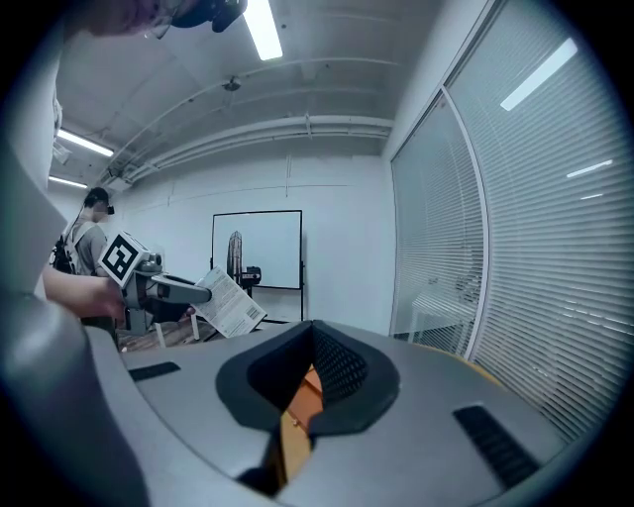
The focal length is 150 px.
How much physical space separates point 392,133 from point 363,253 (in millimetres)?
1615

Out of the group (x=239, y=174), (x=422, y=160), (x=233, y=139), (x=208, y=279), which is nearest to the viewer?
(x=208, y=279)

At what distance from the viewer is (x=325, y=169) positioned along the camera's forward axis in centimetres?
203.2

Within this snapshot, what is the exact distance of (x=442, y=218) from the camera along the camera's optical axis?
87.4 cm

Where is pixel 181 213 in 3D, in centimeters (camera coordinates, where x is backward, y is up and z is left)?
(-219.8, 66.1, 249.8)

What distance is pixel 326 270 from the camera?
1.990 metres

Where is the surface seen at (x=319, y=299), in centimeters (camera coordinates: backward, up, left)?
(-199.2, -69.7, -4.7)

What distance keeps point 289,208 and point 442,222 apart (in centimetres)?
177.4

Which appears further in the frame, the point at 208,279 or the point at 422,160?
the point at 422,160

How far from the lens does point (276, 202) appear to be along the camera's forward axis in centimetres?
206.7

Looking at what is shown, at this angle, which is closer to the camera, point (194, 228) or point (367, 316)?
point (367, 316)

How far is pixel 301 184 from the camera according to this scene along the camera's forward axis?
2.049m

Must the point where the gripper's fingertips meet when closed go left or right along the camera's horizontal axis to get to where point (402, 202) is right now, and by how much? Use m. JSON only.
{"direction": "right", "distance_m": 0.958}

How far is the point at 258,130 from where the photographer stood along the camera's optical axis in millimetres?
1554

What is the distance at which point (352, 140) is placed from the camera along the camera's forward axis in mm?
2018

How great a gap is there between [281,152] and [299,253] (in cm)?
165.1

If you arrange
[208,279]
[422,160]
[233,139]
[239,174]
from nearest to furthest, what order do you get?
[208,279]
[422,160]
[233,139]
[239,174]

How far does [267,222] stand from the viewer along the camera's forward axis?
1.754 meters

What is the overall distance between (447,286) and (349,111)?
8.498 feet

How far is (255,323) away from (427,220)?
1360mm

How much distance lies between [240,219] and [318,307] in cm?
157.1

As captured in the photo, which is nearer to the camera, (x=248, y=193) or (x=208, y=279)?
(x=208, y=279)

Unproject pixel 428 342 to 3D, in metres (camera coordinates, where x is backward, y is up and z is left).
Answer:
(-0.906, -0.739, -0.889)

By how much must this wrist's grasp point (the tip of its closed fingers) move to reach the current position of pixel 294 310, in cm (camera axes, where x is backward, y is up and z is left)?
(-185.4, -79.5, 28.6)

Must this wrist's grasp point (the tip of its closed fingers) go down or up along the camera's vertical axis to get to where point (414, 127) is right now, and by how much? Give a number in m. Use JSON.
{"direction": "up", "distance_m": 1.171}

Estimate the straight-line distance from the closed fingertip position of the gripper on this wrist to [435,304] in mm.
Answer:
1261

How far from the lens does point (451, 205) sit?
0.773 m
